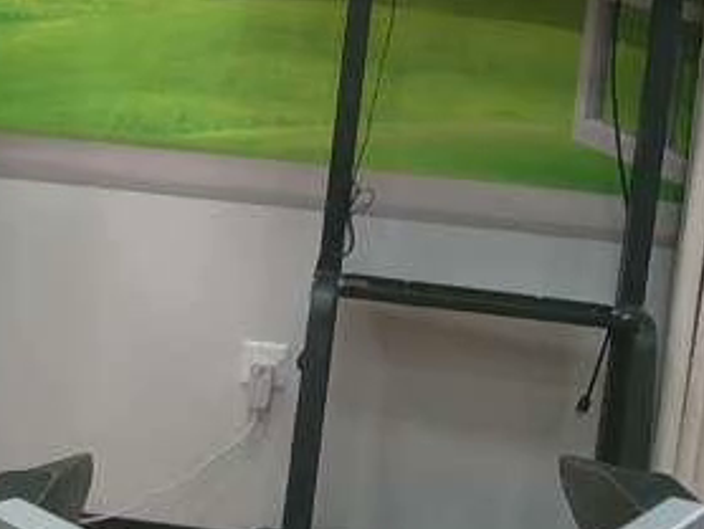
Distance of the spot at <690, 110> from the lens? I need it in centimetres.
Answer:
about 182.1cm
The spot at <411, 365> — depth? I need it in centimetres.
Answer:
about 187.6cm
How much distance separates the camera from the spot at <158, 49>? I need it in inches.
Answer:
about 71.5in
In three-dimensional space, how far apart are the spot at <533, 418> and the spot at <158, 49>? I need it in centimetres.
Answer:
about 98.4cm
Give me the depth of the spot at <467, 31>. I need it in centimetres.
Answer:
about 181.8cm
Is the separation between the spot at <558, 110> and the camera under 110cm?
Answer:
no
